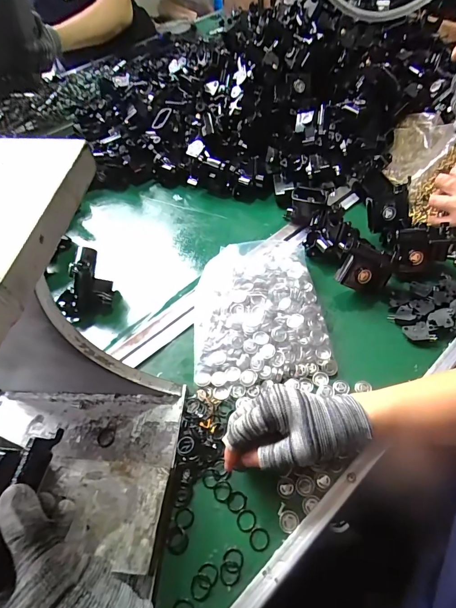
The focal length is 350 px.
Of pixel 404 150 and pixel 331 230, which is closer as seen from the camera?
pixel 331 230

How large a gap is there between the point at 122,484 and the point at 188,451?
0.217 feet

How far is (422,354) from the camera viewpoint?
39.7cm

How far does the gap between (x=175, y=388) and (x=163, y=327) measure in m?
0.098

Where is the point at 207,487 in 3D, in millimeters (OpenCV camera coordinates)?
(-19, 180, 344)

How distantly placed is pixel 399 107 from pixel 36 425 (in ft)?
2.474

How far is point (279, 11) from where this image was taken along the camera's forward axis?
72.3 cm

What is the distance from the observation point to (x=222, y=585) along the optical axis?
11.60 inches

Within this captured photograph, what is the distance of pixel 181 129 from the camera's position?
698 millimetres

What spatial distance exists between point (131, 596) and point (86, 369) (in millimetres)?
199

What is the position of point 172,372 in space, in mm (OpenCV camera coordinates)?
(-64, 82, 428)

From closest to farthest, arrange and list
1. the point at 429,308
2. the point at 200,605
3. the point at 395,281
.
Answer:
the point at 200,605, the point at 429,308, the point at 395,281

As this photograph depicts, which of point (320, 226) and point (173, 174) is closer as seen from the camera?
point (320, 226)

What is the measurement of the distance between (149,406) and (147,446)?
4.2cm

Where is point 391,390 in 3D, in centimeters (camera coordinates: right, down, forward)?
(16.4, 8.7, 33.6)

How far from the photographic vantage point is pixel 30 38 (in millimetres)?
815

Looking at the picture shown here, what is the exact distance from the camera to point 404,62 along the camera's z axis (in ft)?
2.112

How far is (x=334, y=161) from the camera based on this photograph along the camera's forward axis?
0.586m

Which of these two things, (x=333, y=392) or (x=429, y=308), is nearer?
(x=333, y=392)

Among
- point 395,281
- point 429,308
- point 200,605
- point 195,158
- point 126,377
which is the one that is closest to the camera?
point 200,605

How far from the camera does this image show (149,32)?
3.664ft

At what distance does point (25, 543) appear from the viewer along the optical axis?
8.38 inches

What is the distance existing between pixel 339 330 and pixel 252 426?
191mm
